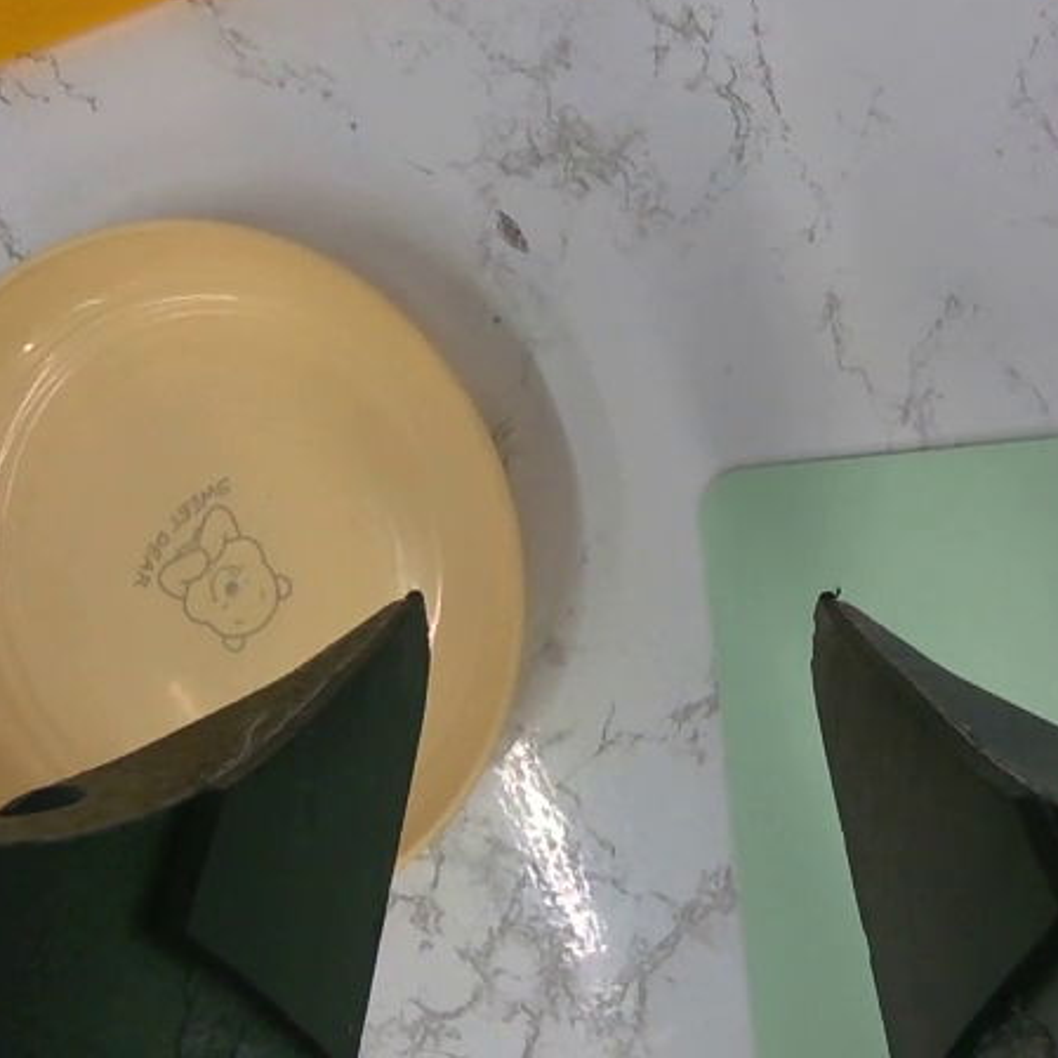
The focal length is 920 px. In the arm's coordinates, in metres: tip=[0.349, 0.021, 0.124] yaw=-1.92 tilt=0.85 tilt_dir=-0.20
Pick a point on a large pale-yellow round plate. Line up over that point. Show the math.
Large pale-yellow round plate: pixel (180, 451)
Where the gripper would land: (687, 558)
Offset right in the picture ~ -0.150 m
Offset up in the picture ~ 0.032 m
Picture right, in the arm's axes = (cos(yaw), sin(yaw)) = (cos(-1.92), sin(-1.92)) = (-0.342, -0.940)
Picture up, in the arm's axes = (-sin(yaw), cos(yaw)) = (0.940, -0.342)
Move = offset right * picture right + offset up * picture up = -0.150 * (-0.342, -0.940) + 0.032 * (0.940, -0.342) = (0.081, 0.130) m
Target = tip + move = (0.349, 0.021) + (0.081, 0.130) = (0.430, 0.151) m
Length of the move = sqrt(0.081**2 + 0.130**2) = 0.153 m
Lined up to begin with (within 0.02 m)? 0.153 >= 0.02, so no
